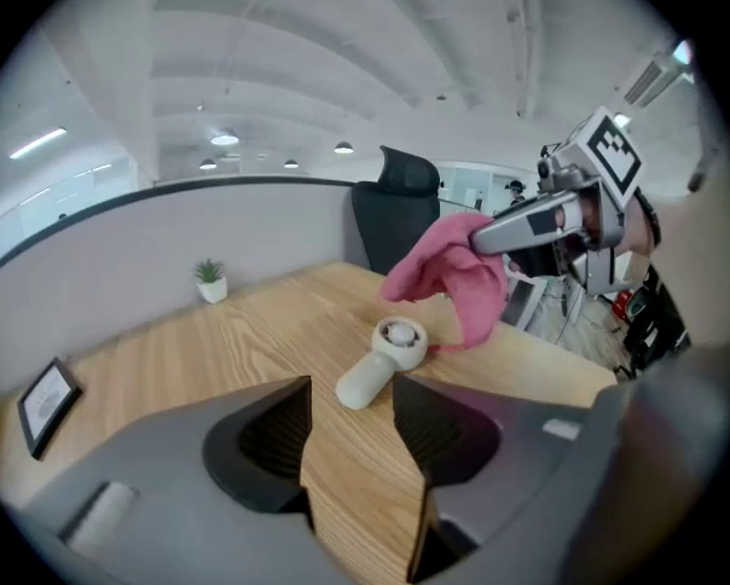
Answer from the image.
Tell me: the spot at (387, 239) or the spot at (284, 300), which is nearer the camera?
The spot at (284, 300).
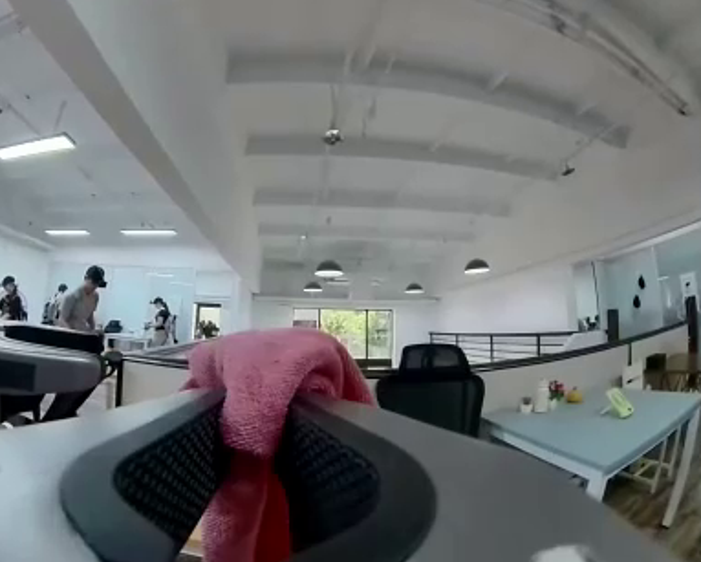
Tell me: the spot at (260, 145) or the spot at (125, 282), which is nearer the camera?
The spot at (260, 145).
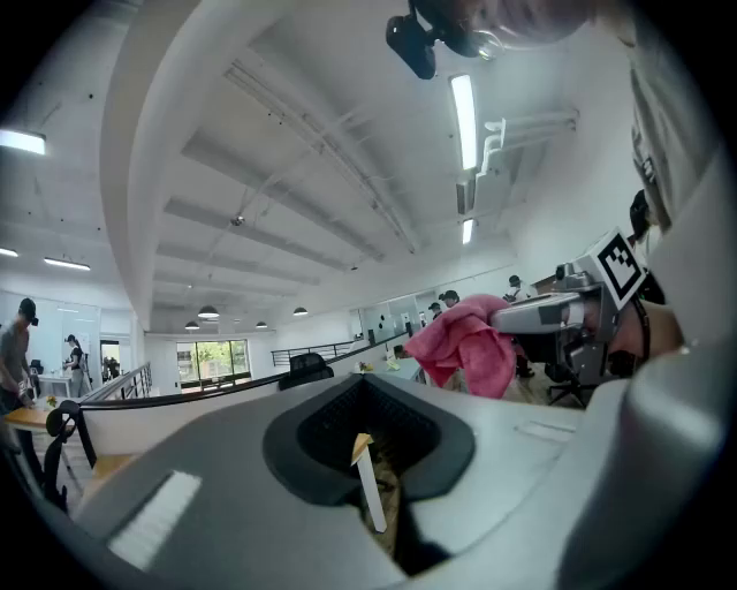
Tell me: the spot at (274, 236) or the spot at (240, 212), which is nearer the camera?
The spot at (240, 212).
